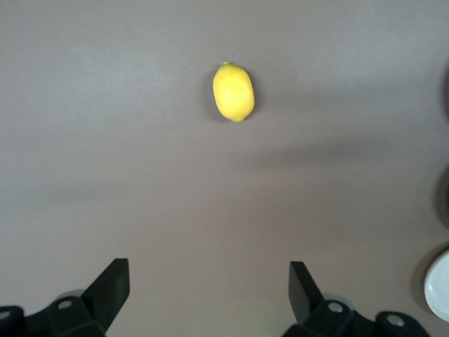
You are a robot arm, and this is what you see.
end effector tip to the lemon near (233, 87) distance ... 30.8cm
